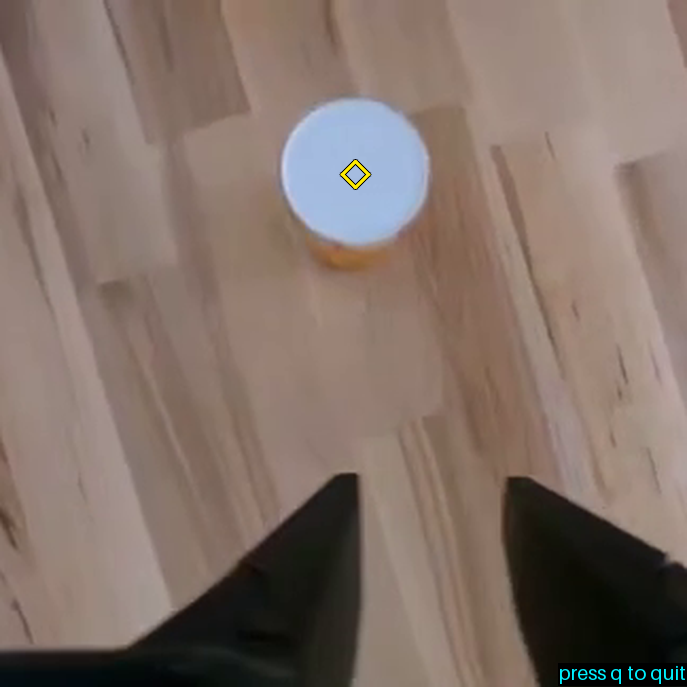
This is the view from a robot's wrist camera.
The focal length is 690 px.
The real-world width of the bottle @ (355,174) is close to 4.6 cm.
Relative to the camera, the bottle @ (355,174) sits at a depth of 21.1 cm.
